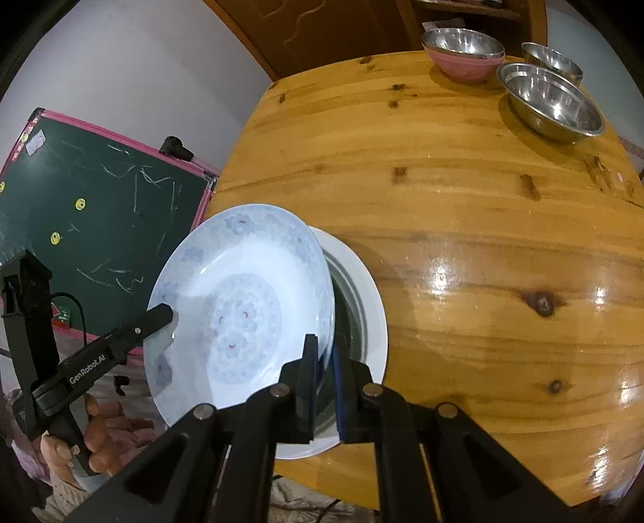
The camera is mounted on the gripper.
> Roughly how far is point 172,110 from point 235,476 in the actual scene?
113 cm
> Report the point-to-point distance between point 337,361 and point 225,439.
5 cm
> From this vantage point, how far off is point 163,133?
68 cm
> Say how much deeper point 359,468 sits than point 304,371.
7 cm
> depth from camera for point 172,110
68 cm
